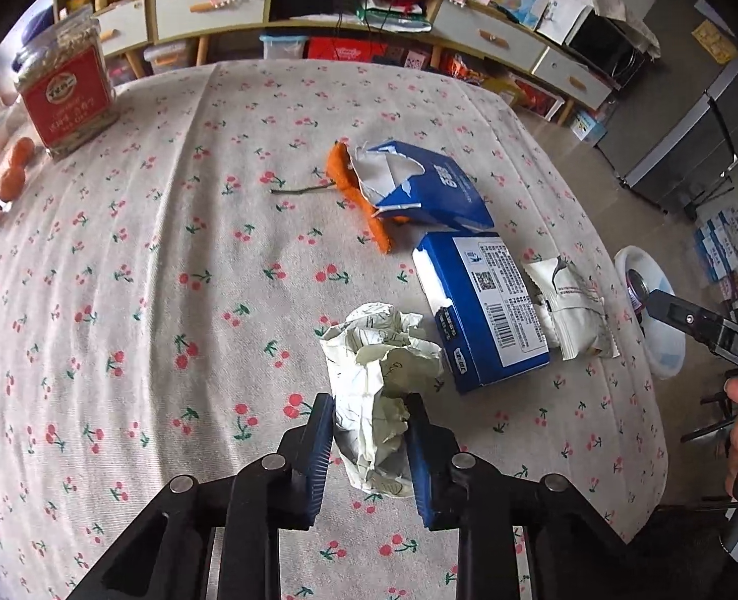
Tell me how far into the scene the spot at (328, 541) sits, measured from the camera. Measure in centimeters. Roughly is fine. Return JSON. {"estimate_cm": 11}
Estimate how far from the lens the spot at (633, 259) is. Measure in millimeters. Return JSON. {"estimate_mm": 325}
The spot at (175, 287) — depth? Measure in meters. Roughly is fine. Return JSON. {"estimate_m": 0.14}
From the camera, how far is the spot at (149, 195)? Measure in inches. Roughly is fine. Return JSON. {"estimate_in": 6}
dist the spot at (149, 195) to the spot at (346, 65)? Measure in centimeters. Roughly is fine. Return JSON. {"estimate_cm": 27}
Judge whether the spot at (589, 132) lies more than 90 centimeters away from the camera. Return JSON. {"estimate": true}
